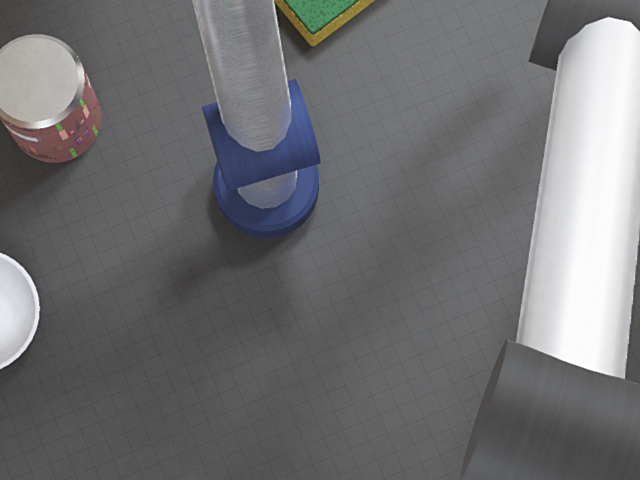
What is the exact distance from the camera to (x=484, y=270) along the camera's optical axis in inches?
52.06

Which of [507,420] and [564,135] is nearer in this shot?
[507,420]

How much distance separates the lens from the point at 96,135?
1336mm

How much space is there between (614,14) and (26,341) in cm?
54.4

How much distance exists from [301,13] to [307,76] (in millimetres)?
55

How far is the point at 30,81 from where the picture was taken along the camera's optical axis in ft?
4.061

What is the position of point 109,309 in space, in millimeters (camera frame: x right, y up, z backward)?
(-167, -55, -1314)

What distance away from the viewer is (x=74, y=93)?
4.056ft

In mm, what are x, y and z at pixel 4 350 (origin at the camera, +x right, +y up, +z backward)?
(-248, -87, -1298)

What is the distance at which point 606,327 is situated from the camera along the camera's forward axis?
866 mm

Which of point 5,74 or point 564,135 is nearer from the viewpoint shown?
point 564,135

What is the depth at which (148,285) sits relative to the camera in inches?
51.90

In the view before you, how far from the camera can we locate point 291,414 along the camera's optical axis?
1.298 meters

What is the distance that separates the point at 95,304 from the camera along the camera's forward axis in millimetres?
1315

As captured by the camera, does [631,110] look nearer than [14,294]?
Yes

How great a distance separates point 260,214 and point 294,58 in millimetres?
146

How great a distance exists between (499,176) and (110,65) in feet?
1.085
